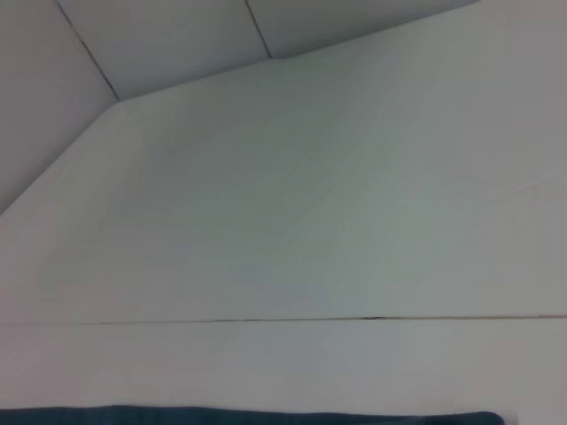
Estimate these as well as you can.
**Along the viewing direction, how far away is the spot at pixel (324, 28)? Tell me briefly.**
Looking through the camera, the spot at pixel (324, 28) is about 34.7 inches away.

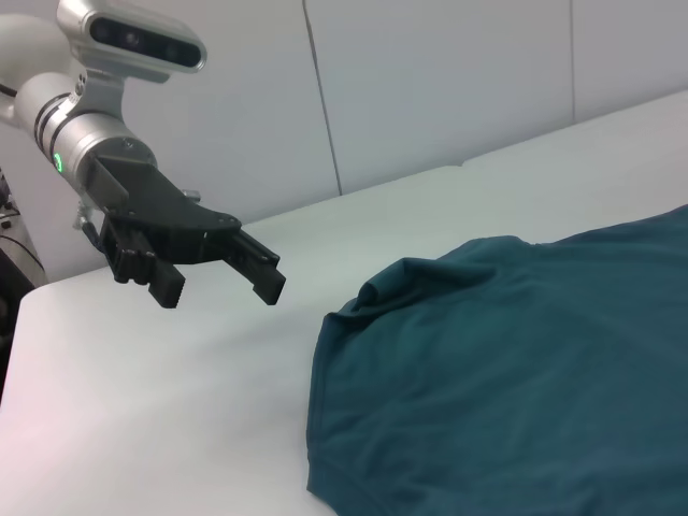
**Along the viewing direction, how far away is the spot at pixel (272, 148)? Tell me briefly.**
Looking through the camera, the spot at pixel (272, 148) is about 35.2 inches away.

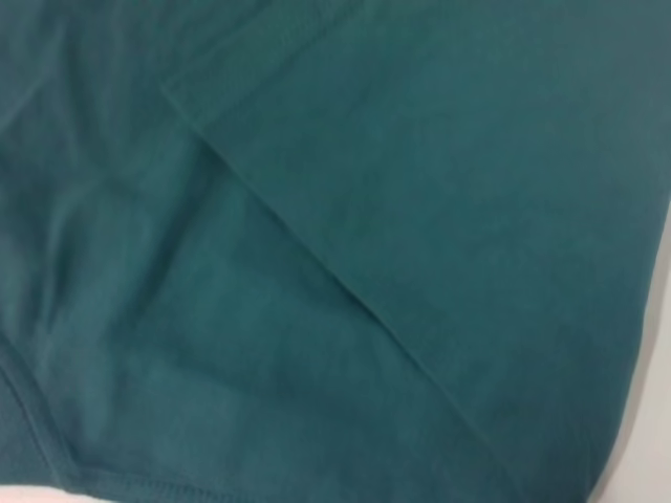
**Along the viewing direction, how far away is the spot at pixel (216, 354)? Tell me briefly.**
Looking through the camera, the spot at pixel (216, 354) is about 8.1 inches away.

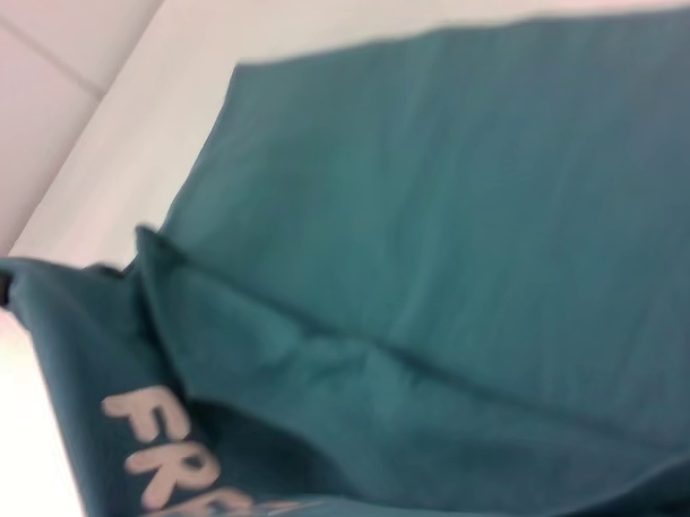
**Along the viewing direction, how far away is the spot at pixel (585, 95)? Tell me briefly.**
Looking through the camera, the spot at pixel (585, 95) is about 15.4 inches away.

